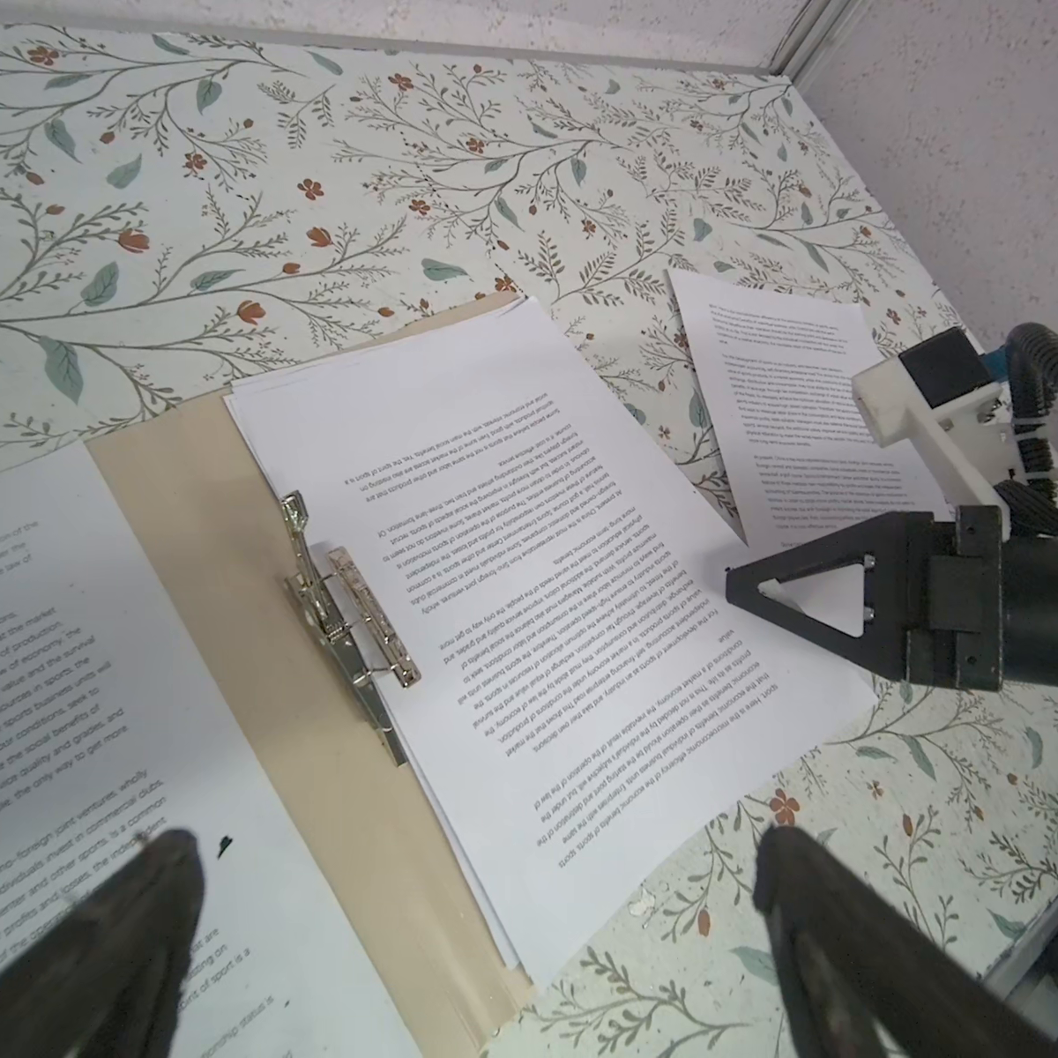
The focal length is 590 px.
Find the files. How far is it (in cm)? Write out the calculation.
Pixel: (517, 551)
Edge pixels: (301, 365), (698, 831)
Size in the image = sqrt((698 - 301)^2 + (831 - 365)^2) = 612 px
Real size ≈ 32.0 cm
Distance from the camera = focal length * real size / size in the image = 590 * 32.0 / 612 = 30.8 cm
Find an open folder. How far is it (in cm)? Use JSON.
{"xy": [160, 487], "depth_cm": 28.8}
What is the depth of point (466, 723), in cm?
28.9
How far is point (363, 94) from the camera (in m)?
0.448
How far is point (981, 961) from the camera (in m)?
0.330
